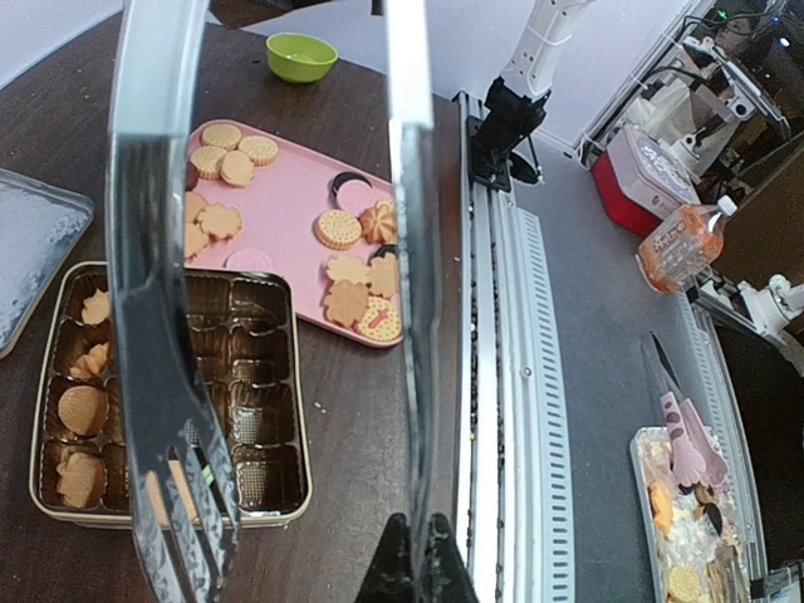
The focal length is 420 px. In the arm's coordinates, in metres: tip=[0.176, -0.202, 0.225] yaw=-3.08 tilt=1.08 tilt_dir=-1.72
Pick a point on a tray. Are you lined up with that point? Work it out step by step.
Tray: at (289, 194)
Spot straight below the gripper: (302, 555)
Gap right in the picture: about -0.067 m
Gap up in the picture: about 0.346 m
Picture right, in the arm's axes = (cos(yaw), sin(yaw)) = (cos(-3.08), sin(-3.08)) = (-0.998, -0.062)
Picture up, in the arm's axes = (-sin(yaw), cos(yaw)) = (0.062, -0.998)
Move = gap right * picture right + gap up * picture up = -0.067 * (-0.998, -0.062) + 0.346 * (0.062, -0.998) = (0.088, -0.341) m
New position = tip + move = (0.176, -0.202) + (0.088, -0.341) = (0.264, -0.543) m
Length of the move = sqrt(0.088^2 + (-0.341)^2) = 0.352 m
Lined up (within 0.02 m)? 0.352 >= 0.02, so no
